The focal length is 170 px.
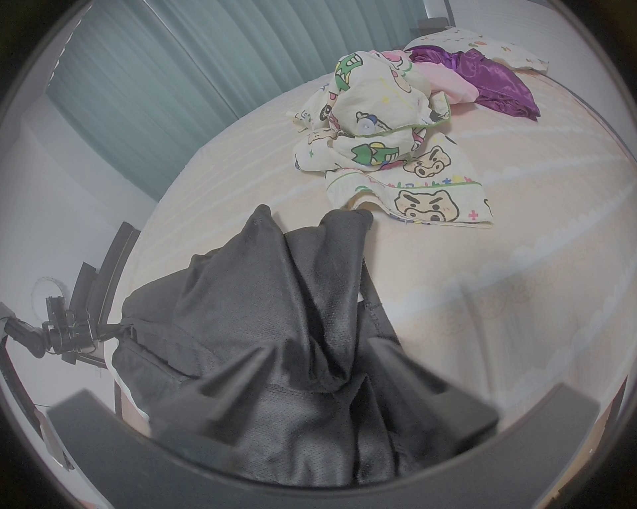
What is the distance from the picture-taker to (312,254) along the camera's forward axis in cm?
15.2

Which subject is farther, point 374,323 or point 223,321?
point 223,321

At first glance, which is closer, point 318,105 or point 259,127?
point 318,105

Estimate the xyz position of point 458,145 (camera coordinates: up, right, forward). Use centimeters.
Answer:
(11.6, 14.8, 13.2)

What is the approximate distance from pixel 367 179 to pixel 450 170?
81mm

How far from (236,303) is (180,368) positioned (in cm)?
10.5

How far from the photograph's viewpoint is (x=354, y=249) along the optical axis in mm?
120

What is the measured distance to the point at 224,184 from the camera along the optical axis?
319 millimetres

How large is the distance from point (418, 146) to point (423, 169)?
2.4 cm

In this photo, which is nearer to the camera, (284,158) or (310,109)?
(310,109)

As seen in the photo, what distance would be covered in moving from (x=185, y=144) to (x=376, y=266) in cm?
202.3

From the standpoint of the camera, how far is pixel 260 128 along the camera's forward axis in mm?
445

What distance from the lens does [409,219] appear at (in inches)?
4.83

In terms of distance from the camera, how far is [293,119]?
10.55 inches

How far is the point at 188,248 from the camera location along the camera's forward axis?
0.832 feet

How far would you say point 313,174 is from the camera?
201mm

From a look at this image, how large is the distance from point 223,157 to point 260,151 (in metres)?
0.230

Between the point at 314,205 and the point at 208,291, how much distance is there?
13.8 cm

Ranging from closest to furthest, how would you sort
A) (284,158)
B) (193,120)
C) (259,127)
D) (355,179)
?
(355,179), (284,158), (259,127), (193,120)

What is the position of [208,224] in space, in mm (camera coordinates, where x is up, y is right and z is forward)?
(51, -187, 259)

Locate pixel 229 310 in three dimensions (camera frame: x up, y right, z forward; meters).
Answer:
(-0.060, -0.096, 0.168)

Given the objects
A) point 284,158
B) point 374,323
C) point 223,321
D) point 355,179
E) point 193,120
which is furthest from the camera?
point 193,120

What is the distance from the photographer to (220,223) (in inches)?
9.43
